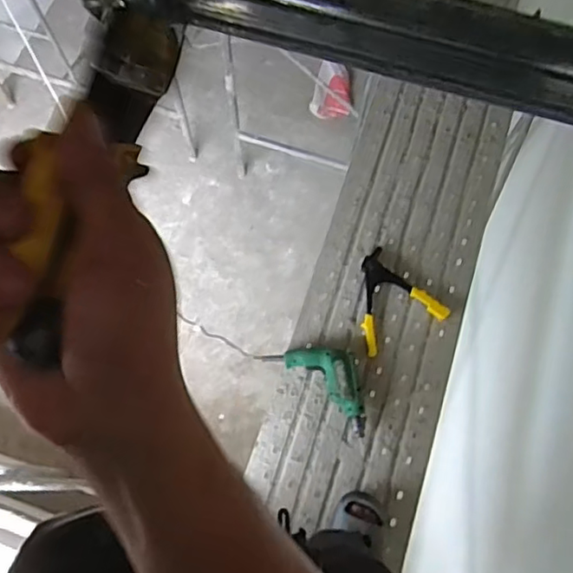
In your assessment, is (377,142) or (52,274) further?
(377,142)

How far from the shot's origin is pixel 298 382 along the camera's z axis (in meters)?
1.312

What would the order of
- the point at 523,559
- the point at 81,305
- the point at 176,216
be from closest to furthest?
the point at 81,305 < the point at 523,559 < the point at 176,216

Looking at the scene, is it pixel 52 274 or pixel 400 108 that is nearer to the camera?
pixel 52 274

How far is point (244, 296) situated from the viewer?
247.3 centimetres

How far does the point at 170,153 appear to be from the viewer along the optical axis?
2.600 meters

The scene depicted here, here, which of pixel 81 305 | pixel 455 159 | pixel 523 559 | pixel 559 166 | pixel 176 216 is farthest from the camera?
pixel 176 216

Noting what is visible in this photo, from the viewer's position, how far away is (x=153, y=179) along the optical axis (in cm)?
254.7

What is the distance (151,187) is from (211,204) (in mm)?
314

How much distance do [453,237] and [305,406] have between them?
20.52 inches

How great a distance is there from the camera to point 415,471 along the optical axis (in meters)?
1.248

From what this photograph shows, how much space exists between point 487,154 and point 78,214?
1362 mm

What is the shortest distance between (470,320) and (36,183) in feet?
6.125

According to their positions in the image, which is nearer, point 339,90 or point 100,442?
point 100,442

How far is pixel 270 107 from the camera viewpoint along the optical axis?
8.619ft

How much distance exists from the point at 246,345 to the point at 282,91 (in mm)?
1132

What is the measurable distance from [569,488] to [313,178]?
5.720 ft

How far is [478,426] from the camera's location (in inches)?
62.49

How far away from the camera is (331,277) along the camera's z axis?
54.02 inches

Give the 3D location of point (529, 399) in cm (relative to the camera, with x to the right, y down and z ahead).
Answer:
(54.9, 25.4, 136.1)

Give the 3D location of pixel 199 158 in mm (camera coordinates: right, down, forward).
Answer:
(-398, -588, 2681)

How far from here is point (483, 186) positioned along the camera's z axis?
141.8 cm

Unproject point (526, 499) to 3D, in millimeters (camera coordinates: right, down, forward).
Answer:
(492, 436, 1241)
